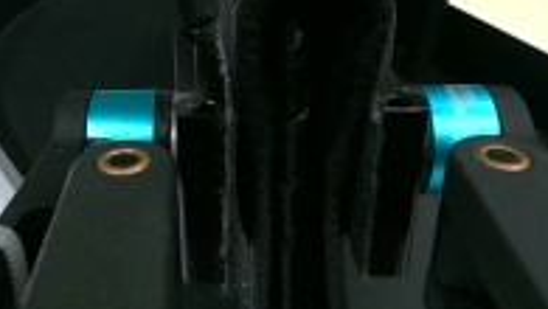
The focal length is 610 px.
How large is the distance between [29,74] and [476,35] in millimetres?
170

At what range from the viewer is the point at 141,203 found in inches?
2.63

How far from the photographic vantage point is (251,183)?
0.088 meters

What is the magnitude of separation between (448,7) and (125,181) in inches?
6.96

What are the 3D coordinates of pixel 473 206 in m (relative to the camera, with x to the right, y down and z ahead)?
(0.023, 0.006, 0.072)

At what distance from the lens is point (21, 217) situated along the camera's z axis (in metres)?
0.075

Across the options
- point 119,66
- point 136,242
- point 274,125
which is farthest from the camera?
point 119,66

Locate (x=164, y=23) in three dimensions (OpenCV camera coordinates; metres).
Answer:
(-0.048, -0.057, 0.261)

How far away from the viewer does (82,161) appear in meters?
0.074

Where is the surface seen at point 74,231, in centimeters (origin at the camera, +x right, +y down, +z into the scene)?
(-2.0, 0.8, 6.2)

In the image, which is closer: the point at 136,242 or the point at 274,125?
the point at 136,242

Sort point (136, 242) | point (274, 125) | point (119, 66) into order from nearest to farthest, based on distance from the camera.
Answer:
point (136, 242) < point (274, 125) < point (119, 66)

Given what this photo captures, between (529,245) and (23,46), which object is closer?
(529,245)

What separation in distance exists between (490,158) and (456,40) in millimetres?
155

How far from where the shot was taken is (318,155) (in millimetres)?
89

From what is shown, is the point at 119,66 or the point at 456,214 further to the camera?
the point at 119,66

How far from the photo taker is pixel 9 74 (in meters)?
0.236

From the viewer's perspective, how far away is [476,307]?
0.078 meters

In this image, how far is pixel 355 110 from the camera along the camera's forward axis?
0.084 meters

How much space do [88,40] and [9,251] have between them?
19.8 centimetres

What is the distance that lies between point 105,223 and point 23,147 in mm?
163

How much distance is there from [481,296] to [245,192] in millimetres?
34

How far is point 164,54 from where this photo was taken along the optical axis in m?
0.248
